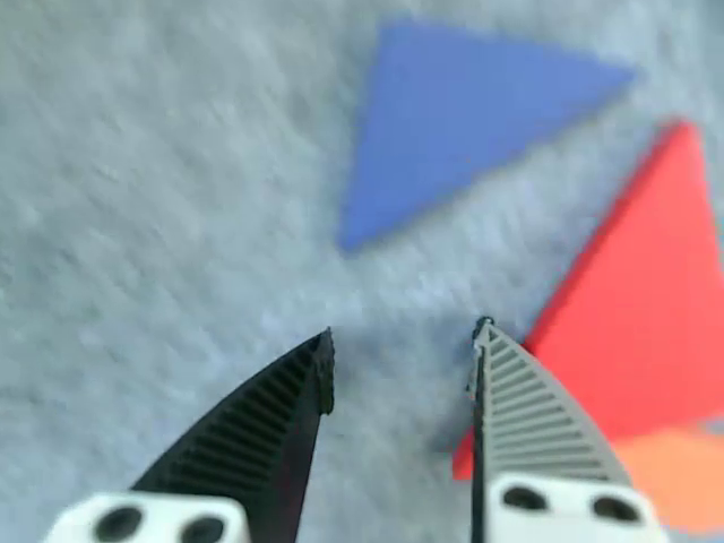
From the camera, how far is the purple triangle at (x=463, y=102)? around 92 mm
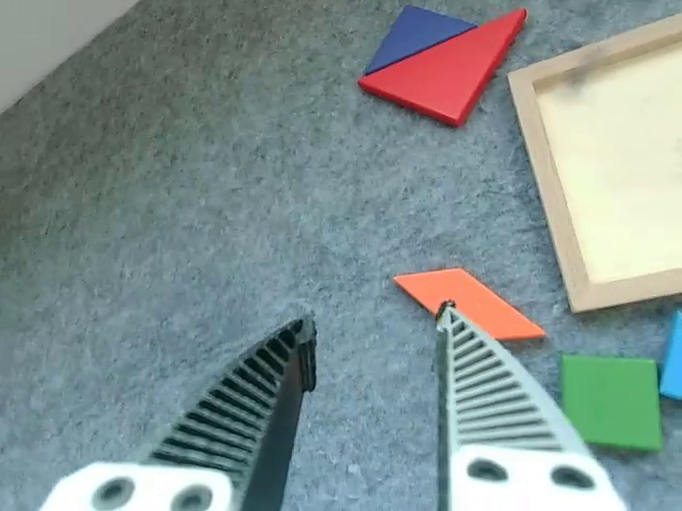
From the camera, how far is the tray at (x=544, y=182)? around 225 mm
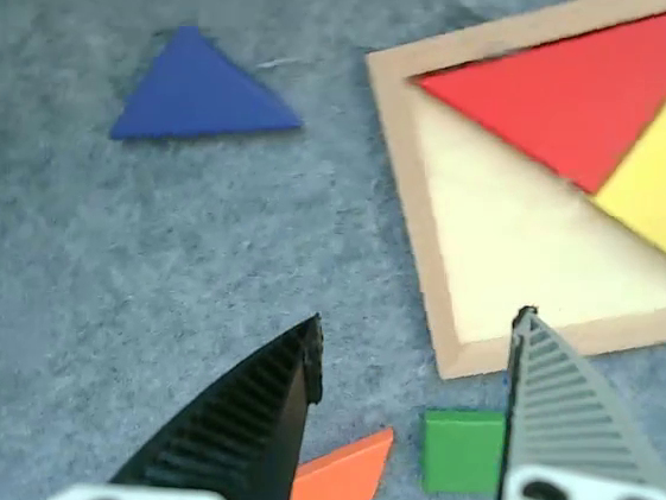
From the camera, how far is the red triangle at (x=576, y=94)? around 167 mm
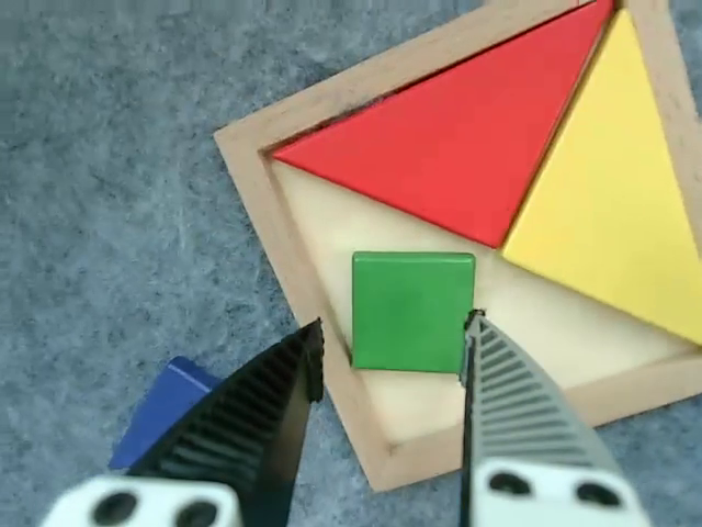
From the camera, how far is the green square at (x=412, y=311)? around 145 mm
